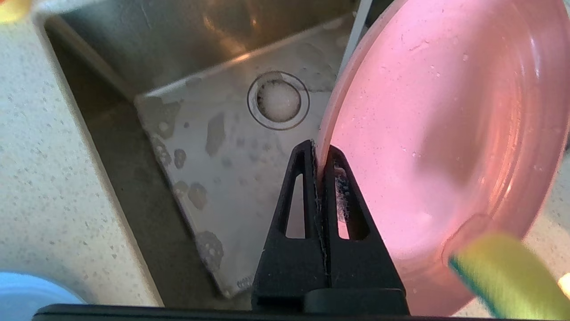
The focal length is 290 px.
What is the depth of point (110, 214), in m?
0.266
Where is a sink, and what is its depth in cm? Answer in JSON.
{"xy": [213, 134], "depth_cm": 51.5}
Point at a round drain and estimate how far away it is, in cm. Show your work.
Position in the image: (278, 100)
Edge pixels: (248, 100), (308, 100)
Size in the image = 308 - 248 = 60 px
Real size: about 11.5 cm
Distance from the camera = focal length * real size / size in the image = 290 * 11.5 / 60 = 55.6 cm
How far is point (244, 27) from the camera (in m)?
0.495
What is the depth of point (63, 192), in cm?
26.5
